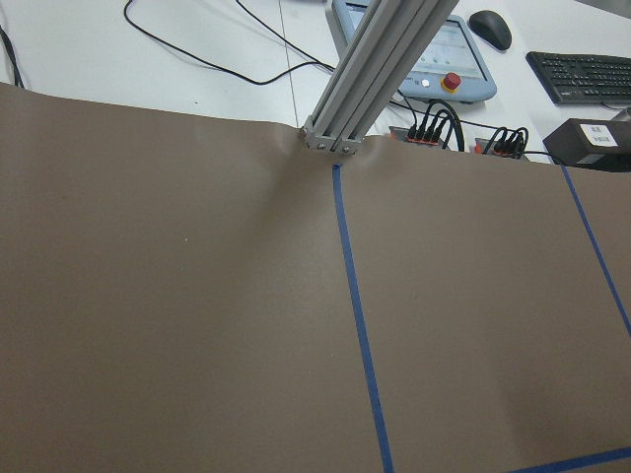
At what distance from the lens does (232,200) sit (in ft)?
1.564

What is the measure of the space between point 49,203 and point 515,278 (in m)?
0.519

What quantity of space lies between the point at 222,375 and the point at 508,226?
16.51 inches

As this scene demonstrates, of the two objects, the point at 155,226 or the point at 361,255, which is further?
the point at 361,255

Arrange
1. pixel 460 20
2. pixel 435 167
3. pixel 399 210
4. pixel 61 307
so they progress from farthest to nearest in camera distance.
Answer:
pixel 460 20, pixel 435 167, pixel 399 210, pixel 61 307

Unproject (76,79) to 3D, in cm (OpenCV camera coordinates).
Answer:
(-31.4, -21.0, 60.0)

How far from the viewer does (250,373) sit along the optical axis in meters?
0.405

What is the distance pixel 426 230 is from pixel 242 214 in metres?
0.225

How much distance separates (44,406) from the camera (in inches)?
13.46

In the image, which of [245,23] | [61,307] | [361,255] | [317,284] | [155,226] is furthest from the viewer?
[245,23]

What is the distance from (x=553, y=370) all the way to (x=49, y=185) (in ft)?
1.858

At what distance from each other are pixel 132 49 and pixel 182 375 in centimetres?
49.5

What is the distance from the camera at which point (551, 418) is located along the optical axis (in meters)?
0.498

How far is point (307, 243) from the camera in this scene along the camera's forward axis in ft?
1.593

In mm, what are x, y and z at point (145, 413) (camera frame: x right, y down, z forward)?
(-135, 139, 363)

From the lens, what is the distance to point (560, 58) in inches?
41.12

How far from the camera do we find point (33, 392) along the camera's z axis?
1.125 feet

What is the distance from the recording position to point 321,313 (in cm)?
45.6

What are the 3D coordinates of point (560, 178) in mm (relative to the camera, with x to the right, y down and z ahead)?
(372, -91, 695)

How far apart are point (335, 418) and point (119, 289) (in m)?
0.223

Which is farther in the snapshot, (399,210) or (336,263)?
(399,210)

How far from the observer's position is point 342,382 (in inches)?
16.99

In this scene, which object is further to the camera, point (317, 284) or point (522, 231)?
point (522, 231)
